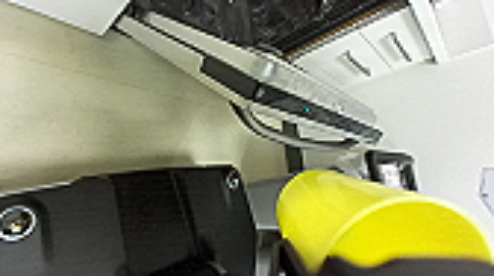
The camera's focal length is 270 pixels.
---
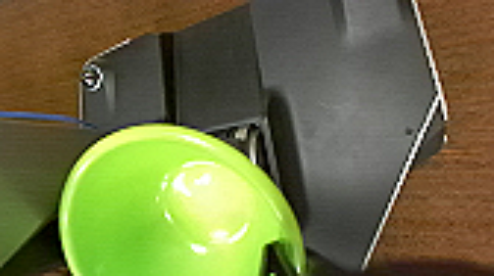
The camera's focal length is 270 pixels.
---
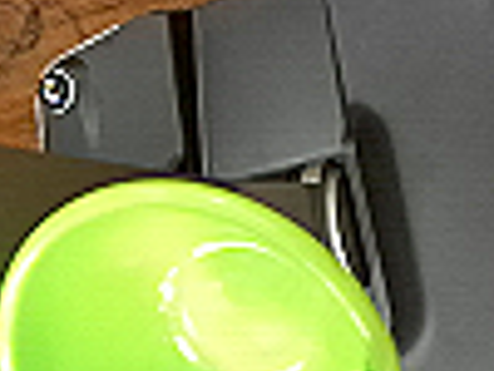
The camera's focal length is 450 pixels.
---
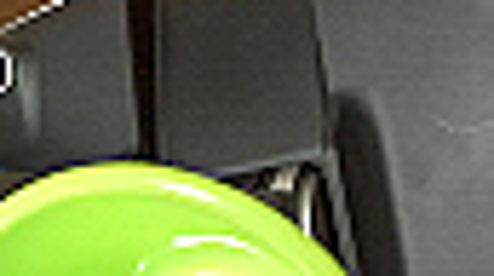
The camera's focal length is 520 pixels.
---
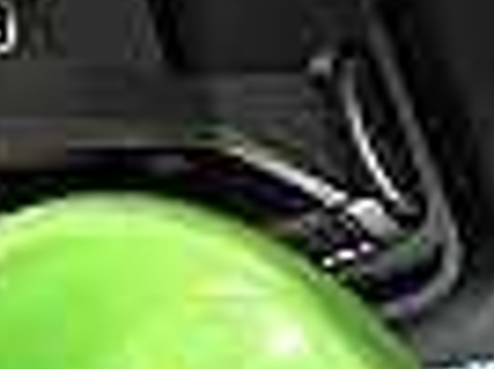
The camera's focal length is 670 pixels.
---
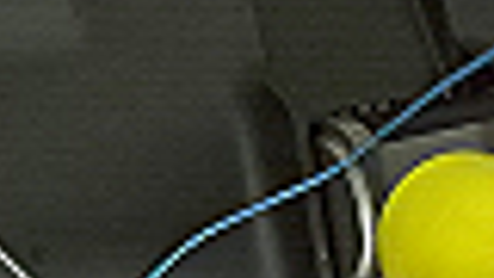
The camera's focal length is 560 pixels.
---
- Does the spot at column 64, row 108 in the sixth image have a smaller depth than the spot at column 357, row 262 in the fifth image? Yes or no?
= yes
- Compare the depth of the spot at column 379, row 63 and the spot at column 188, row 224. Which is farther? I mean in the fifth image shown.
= spot at column 379, row 63
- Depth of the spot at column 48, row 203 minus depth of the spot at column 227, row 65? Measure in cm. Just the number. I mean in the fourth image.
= -38.5
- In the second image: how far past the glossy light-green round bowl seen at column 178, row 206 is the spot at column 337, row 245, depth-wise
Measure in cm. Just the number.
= 18.9
